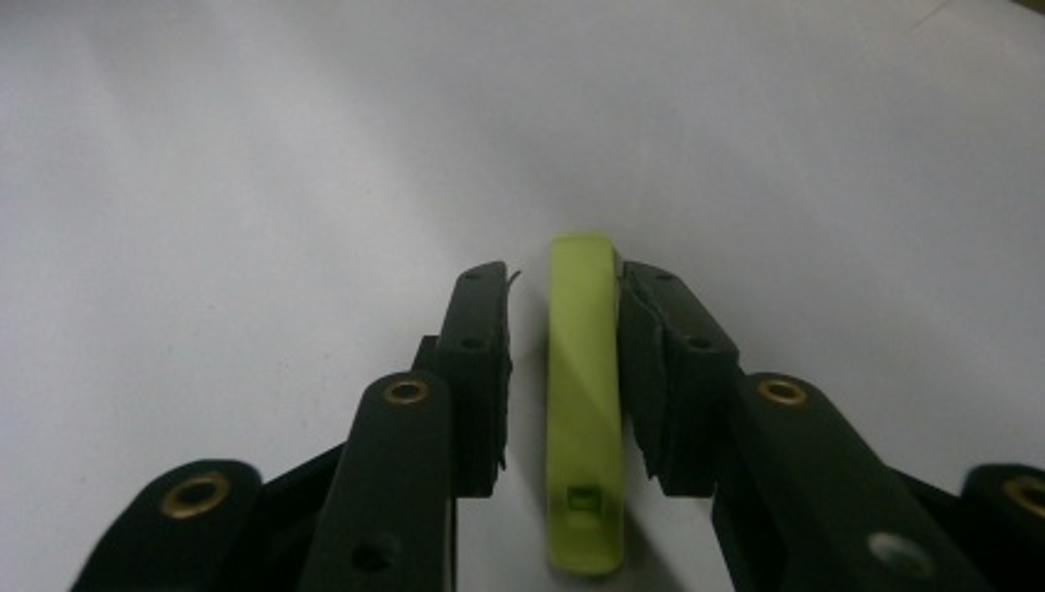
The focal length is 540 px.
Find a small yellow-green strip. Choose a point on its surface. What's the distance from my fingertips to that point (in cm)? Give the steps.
Where the fingertips would meet: pixel (563, 336), depth ≈ 11.2 cm
Small yellow-green strip: pixel (585, 395), depth ≈ 8.8 cm
Forward = object depth − fingertip depth = 8.8 − 11.2 = -2.4 cm
Right of the fingertips ≈ 0.2 cm
Down from the fingertips ≈ 0.8 cm
Distance = √(forward² + right² + down²) = √((-2.4)² + 0.2² + 0.8²) = 2.5 cm
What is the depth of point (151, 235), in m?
0.14
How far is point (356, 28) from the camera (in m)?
0.17
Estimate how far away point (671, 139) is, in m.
0.14
